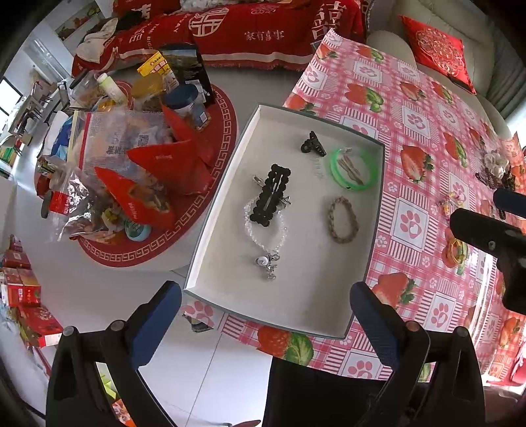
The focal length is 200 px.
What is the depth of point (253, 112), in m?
0.269
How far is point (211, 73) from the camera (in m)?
1.043
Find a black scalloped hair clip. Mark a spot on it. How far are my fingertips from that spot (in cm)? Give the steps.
Where the fingertips would meet: at (264, 277), depth ~ 13.1 cm
Black scalloped hair clip: at (271, 194), depth ~ 26.3 cm
Ahead = object depth - fingertip depth = 26.3 - 13.1 = 13.2 cm
Right of the fingertips ~ 0.8 cm
Down from the fingertips ~ -7.3 cm
Straight-line distance = sqrt(ahead**2 + right**2 + down**2) = sqrt(13.2**2 + 0.8**2 + (-7.3)**2) = 15.1 cm
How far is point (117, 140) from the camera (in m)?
0.436
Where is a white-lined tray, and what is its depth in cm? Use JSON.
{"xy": [307, 297], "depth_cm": 25.0}
